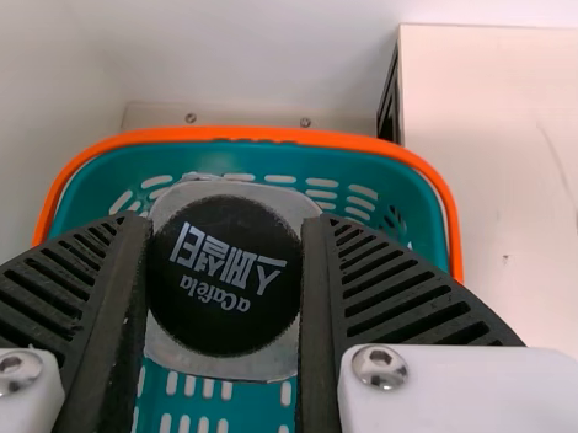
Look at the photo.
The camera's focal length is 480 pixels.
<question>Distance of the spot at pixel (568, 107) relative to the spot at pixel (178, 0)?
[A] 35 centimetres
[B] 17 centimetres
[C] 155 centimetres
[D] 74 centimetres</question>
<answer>[A]</answer>
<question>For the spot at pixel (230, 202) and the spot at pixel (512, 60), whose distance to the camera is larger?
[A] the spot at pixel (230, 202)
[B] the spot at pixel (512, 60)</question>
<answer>[B]</answer>
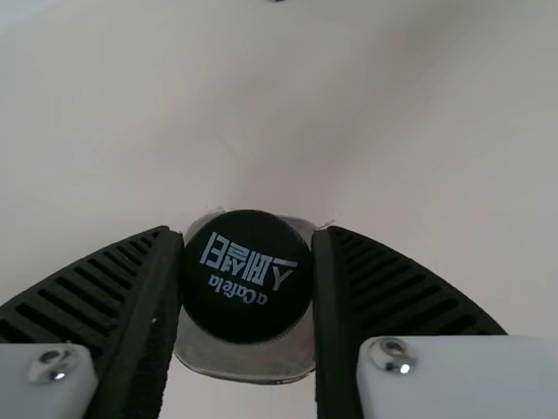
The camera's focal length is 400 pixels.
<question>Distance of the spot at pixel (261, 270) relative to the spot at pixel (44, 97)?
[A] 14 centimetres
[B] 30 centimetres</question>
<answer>[B]</answer>
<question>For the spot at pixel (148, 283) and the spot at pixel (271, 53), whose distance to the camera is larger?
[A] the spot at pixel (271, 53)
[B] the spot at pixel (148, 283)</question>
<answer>[A]</answer>
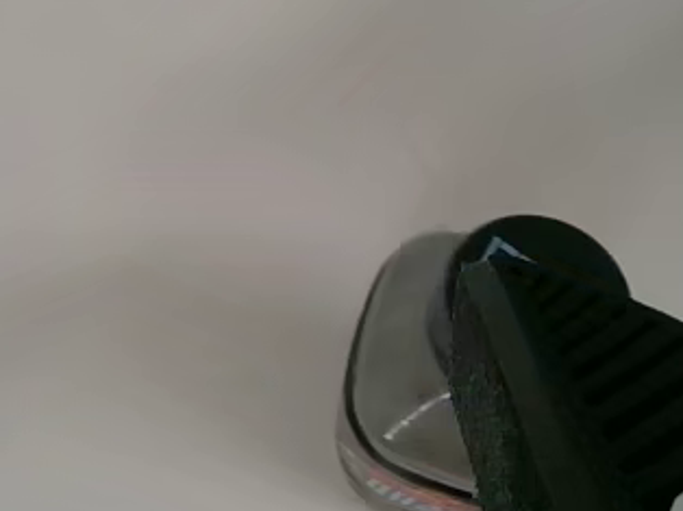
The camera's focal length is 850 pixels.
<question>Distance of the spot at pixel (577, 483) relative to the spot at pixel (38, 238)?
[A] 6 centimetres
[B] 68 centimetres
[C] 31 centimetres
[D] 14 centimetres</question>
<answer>[C]</answer>
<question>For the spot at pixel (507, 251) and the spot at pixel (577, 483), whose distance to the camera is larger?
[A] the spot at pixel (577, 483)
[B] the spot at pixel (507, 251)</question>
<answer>[B]</answer>
